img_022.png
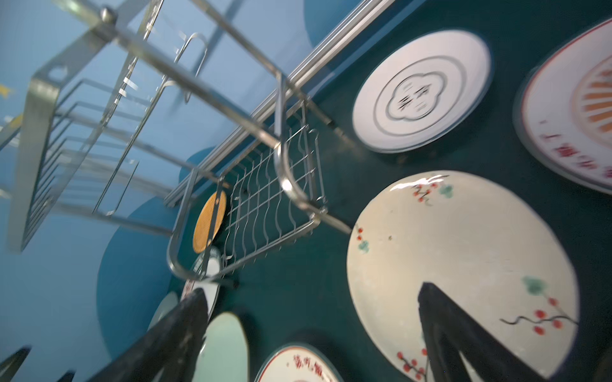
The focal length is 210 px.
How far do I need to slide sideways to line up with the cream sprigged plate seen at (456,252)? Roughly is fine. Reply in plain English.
The lateral offset of the cream sprigged plate seen at (456,252) from the gripper fingertips is 15 centimetres to the right.
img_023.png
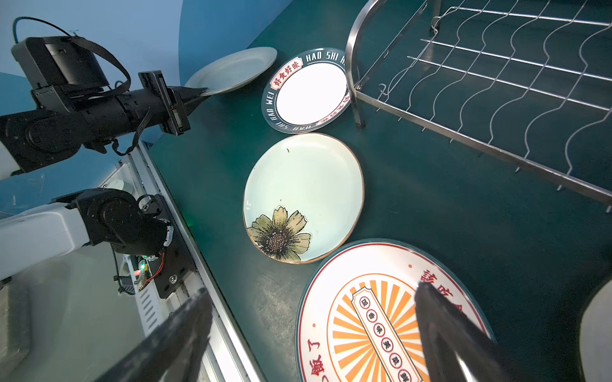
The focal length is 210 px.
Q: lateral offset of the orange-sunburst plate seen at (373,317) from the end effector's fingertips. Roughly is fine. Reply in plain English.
The lateral offset of the orange-sunburst plate seen at (373,317) from the gripper fingertips is 8 centimetres to the right.
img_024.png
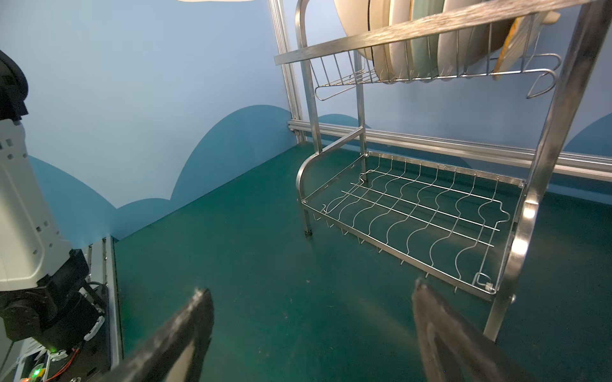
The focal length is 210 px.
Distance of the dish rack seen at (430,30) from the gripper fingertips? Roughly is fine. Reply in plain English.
The dish rack seen at (430,30) lies roughly 20 centimetres from the fingertips.
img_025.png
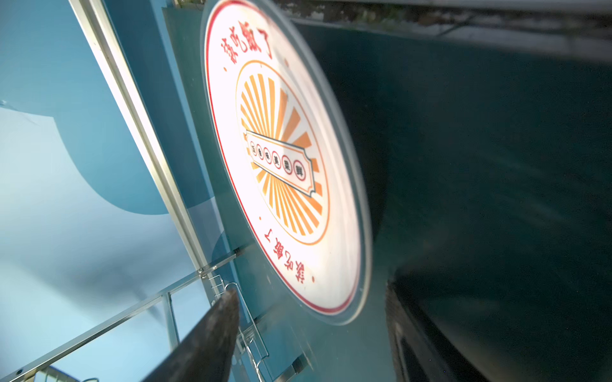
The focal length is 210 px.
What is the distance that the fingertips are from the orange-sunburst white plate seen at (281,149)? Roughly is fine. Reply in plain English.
From the fingertips, the distance to the orange-sunburst white plate seen at (281,149) comes to 8 centimetres.
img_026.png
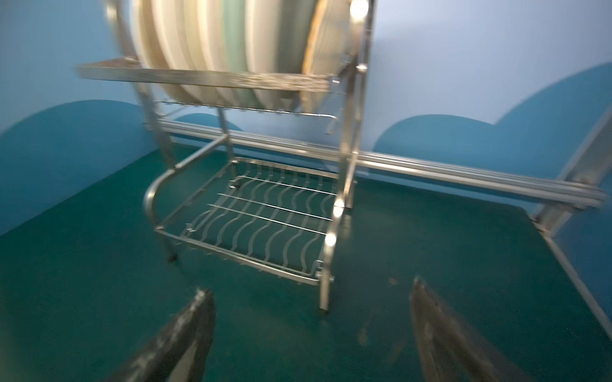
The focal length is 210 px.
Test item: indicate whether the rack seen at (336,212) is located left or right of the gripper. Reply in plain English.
The side of the gripper that the rack seen at (336,212) is on is the right.
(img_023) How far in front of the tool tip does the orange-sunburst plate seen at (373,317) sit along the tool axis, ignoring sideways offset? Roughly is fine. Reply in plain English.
Moving straight along its axis, the tool tip reaches the level of the orange-sunburst plate seen at (373,317) after 10 centimetres.
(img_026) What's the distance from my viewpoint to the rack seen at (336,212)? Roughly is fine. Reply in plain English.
Judging by eye, the rack seen at (336,212) is 30 centimetres from the camera.
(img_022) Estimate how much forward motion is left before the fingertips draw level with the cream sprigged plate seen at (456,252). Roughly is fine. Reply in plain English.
The remaining forward travel before the fingers are even with the cream sprigged plate seen at (456,252) is 10 centimetres.
